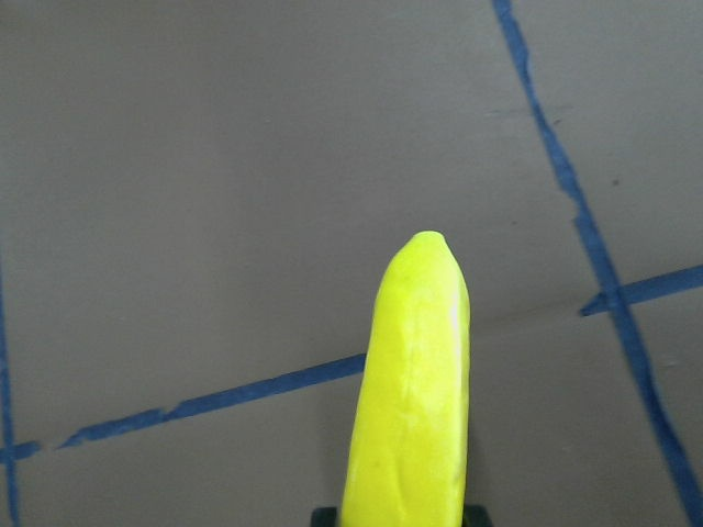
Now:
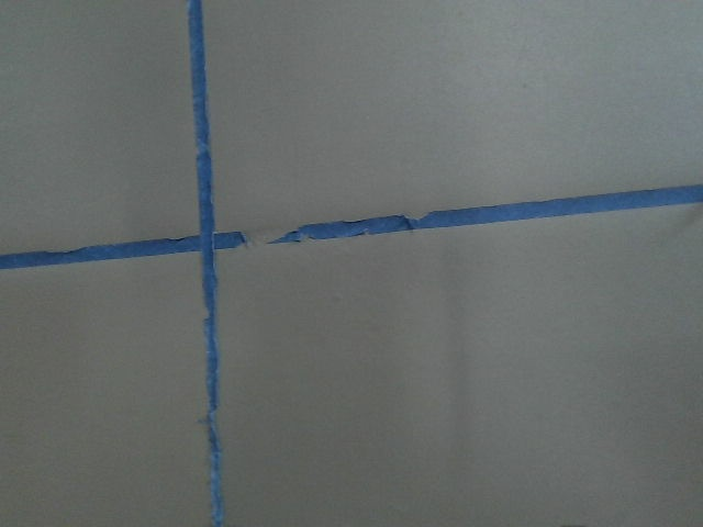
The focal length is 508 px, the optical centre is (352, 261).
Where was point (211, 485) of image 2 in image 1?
out of view
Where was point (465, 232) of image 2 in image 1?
[212, 416]
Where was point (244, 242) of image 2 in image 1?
[38, 448]
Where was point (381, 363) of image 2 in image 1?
out of view
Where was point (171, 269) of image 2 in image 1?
out of view
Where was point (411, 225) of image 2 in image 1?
[167, 415]
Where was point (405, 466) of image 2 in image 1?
out of view
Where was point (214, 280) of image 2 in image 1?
[18, 488]
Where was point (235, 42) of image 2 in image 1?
[27, 265]
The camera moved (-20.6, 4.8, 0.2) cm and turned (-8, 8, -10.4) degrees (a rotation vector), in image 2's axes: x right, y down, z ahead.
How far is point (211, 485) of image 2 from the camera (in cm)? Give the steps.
Match in image 1: out of view, so can't triangulate
Depth by eye ≈ 30.6 cm
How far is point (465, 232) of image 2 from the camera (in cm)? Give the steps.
Match in image 1: (212, 416)
Lens distortion: small
With the camera's turn undone = (212, 416) rotated by (8, -8, 10.4) degrees = (117, 313)
Parallax in x = 117 - 465 = -348 px
Pixels from centre = 117 - 352 = -235 px
Depth = (focal length * move right - pixels from centre * move ahead) / parallax = (508 * (-20.6) - (-235) * 0.2) / (-348) = (-10464.8 - (-47)) / (-348) = -10417.8 / (-348) = 29.9 cm
